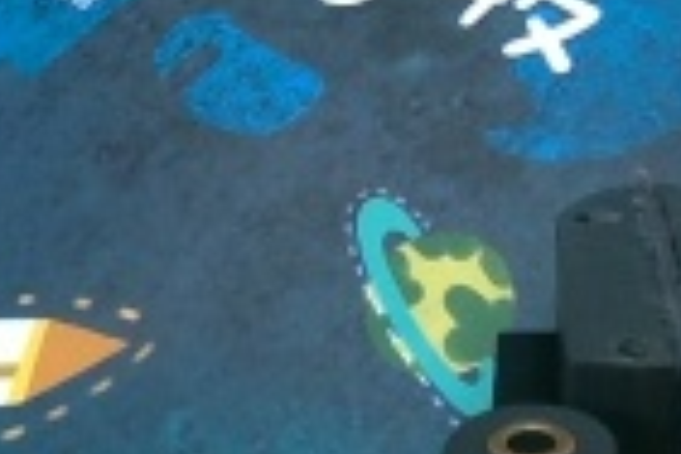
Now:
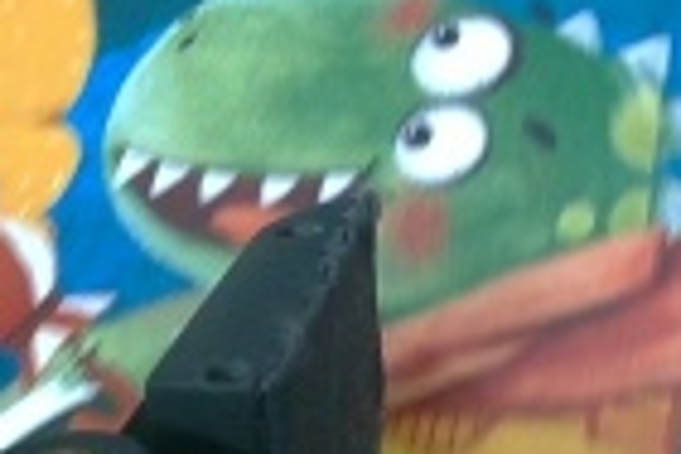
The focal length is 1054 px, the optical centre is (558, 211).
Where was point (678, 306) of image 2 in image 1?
out of view
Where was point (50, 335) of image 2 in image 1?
out of view
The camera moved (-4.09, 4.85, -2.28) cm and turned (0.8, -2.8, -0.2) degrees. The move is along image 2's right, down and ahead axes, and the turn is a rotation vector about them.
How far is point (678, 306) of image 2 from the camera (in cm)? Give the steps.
In image 1: out of view, so can't triangulate
Depth ~ 10.8 cm
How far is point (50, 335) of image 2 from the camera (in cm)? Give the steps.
In image 1: out of view, so can't triangulate
Depth ~ 11.9 cm
